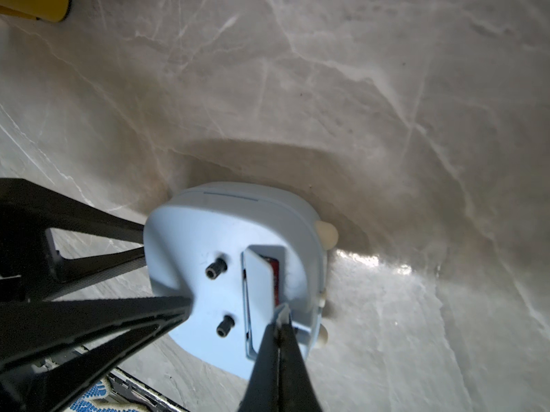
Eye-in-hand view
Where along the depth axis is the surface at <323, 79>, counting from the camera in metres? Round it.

Roughly 0.10 m.

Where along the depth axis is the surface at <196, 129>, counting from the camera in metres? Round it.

Roughly 0.13 m.

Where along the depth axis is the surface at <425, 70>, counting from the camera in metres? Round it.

Roughly 0.09 m.

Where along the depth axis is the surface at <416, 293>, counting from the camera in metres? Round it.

Roughly 0.12 m.

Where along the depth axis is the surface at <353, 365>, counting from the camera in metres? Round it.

Roughly 0.14 m.

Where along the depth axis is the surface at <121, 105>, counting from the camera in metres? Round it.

Roughly 0.15 m.

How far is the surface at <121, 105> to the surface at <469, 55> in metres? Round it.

They're about 0.18 m apart.

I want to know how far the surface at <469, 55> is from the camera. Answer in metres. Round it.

I'd estimate 0.08 m.

